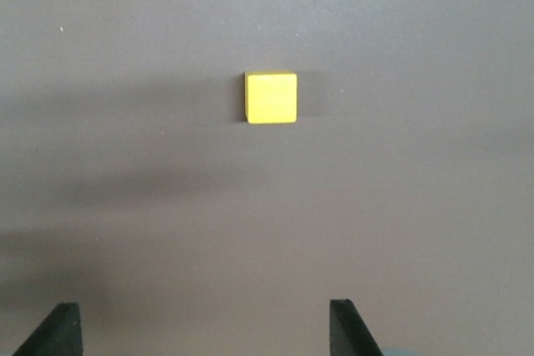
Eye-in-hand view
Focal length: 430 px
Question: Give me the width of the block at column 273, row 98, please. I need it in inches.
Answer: roughly 2.1 in

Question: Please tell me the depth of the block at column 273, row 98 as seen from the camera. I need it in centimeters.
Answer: roughly 42.9 cm

